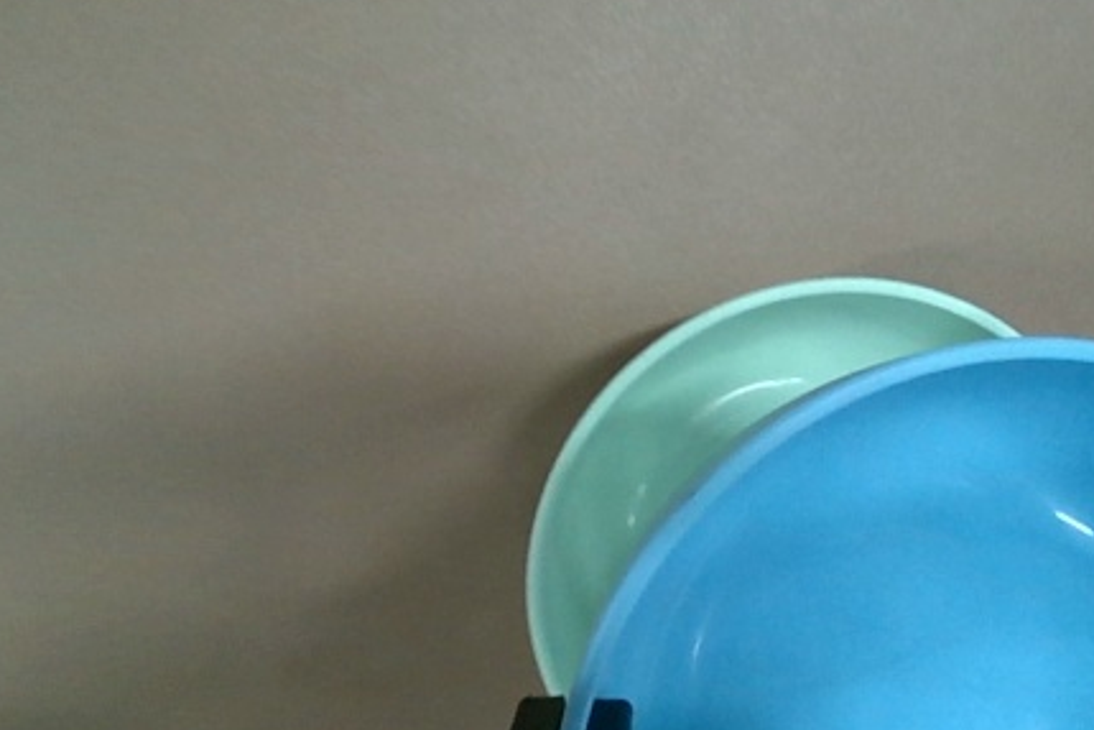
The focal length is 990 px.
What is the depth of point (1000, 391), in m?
0.149
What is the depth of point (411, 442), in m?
0.259
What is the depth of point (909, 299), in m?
0.225
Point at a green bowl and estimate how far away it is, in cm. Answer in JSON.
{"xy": [689, 435], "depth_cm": 23.7}
